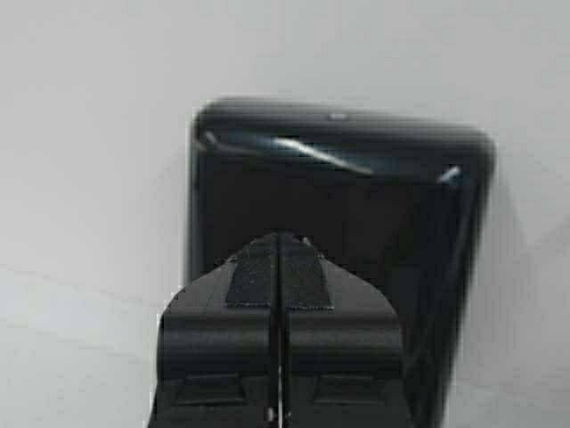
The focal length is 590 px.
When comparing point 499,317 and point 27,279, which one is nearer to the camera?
point 499,317

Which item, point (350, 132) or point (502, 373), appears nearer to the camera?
point (350, 132)

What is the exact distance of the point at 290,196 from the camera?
0.575 meters

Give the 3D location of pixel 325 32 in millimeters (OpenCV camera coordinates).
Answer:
(44, -230, 683)

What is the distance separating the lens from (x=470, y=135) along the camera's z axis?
579 mm

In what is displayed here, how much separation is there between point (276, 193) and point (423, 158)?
0.469 feet

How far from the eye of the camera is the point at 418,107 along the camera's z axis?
0.678m

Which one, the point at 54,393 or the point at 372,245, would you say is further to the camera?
the point at 54,393

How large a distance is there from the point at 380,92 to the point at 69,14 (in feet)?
1.375

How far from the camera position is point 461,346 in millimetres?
739

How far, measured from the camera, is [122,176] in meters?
0.824

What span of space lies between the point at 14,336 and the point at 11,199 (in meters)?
0.216

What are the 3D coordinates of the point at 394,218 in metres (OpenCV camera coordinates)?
(0.100, -0.012, 0.553)

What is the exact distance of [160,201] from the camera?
81.7 centimetres

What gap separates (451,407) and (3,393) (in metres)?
0.593

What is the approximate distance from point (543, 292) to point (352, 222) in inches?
11.20

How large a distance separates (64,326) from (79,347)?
0.159 feet

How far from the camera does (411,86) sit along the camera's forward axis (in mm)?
674

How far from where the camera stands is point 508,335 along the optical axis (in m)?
0.722

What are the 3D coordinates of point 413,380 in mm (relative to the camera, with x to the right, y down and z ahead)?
(128, 150, 600)

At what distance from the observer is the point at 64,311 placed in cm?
93.1
